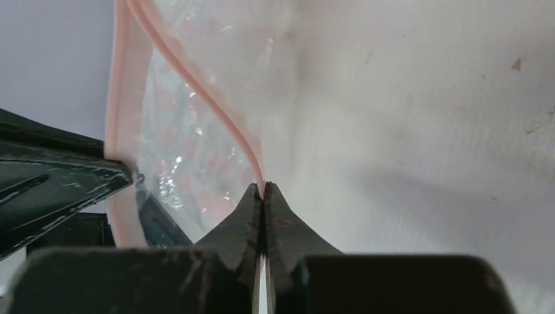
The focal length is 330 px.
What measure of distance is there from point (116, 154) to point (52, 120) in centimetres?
54.4

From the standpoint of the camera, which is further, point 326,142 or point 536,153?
point 326,142

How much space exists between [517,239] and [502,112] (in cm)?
5.7

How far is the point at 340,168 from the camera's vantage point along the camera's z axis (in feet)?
0.733

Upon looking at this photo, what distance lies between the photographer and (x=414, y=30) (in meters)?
0.184

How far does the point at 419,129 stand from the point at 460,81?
0.101 ft

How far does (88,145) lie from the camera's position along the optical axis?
15.8 centimetres

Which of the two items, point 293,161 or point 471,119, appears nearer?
point 471,119

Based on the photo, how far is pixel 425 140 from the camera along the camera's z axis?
0.594ft

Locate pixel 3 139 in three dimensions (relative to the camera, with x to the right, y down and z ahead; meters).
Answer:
(-0.122, -0.008, 0.140)

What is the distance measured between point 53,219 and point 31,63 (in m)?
0.529

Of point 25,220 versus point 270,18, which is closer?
point 25,220

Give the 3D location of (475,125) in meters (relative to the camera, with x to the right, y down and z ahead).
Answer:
(0.095, -0.015, 0.163)

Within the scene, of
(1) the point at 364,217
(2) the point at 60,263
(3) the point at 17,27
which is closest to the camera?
(2) the point at 60,263

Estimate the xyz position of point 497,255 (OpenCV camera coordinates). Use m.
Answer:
(0.101, 0.045, 0.156)

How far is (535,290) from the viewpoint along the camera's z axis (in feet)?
0.479

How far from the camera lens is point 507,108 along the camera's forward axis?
6.02 inches

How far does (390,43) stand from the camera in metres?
0.195

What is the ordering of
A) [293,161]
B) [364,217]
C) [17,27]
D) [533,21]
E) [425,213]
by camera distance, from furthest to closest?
1. [17,27]
2. [293,161]
3. [364,217]
4. [425,213]
5. [533,21]

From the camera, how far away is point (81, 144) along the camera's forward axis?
156 mm

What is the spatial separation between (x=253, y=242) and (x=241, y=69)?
0.251 meters

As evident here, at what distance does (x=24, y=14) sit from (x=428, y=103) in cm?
63.5

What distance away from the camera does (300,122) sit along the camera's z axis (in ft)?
0.823
